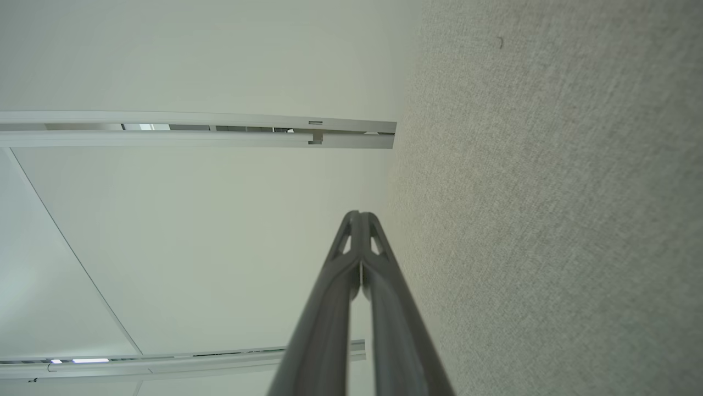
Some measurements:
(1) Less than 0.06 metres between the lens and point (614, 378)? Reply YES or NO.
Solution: NO
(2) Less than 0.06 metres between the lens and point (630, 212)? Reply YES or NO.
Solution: NO
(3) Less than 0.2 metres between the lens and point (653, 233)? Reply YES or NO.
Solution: YES
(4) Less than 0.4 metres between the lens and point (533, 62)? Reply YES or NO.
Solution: YES
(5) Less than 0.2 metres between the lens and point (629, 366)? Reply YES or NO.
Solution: YES
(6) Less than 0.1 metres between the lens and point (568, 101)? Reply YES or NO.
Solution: NO
